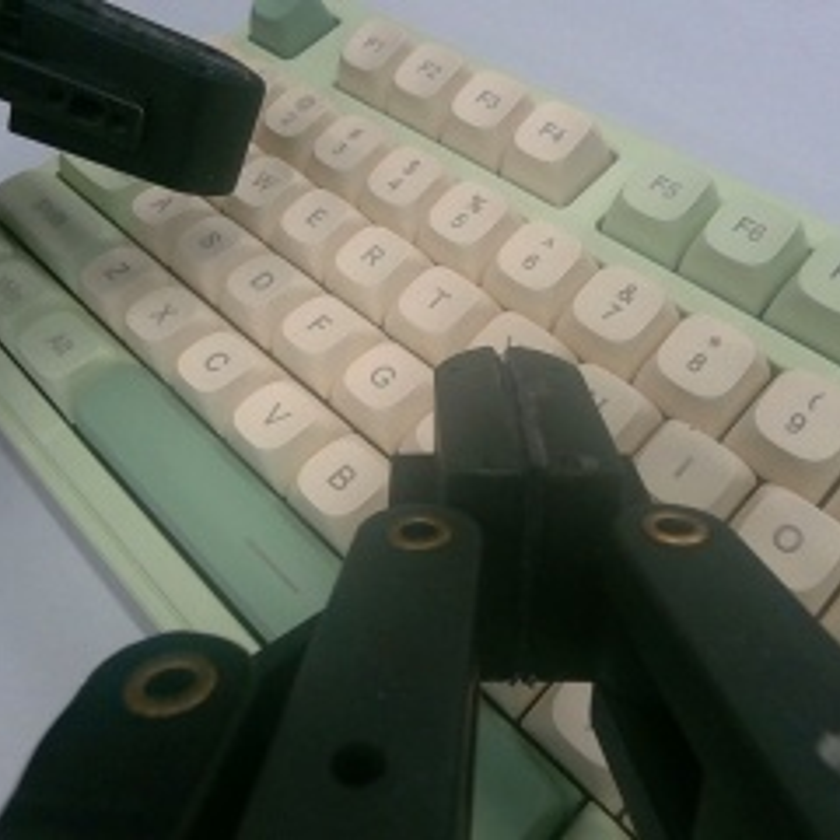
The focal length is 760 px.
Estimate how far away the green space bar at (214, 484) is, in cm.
13.0
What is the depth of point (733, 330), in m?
0.13
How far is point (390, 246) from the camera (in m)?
0.16
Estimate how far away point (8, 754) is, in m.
0.14
